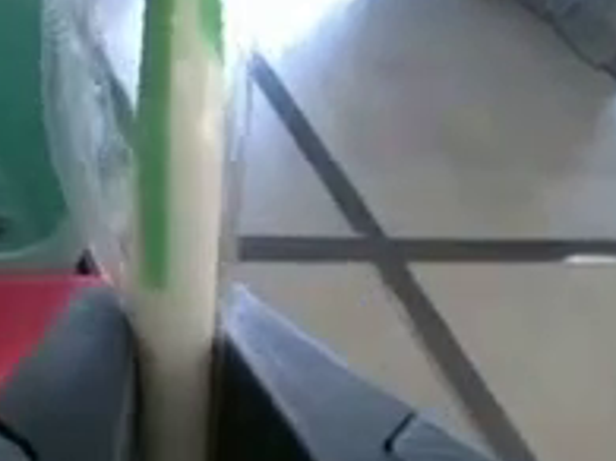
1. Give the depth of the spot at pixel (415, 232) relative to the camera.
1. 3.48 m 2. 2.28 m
2. 2.28 m
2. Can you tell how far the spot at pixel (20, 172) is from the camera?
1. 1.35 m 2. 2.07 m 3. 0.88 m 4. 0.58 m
4. 0.58 m
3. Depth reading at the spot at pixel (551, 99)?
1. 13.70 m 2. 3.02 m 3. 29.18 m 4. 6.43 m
2. 3.02 m
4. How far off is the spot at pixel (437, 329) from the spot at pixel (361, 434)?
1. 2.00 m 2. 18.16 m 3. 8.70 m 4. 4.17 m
1. 2.00 m
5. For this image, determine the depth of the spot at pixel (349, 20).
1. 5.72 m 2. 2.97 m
2. 2.97 m
